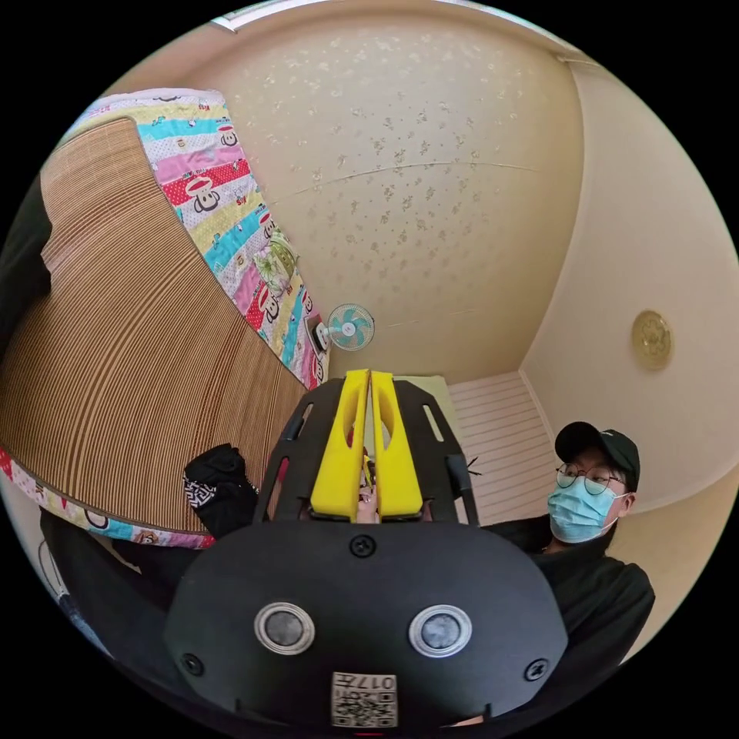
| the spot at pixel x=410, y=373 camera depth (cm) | 249 |
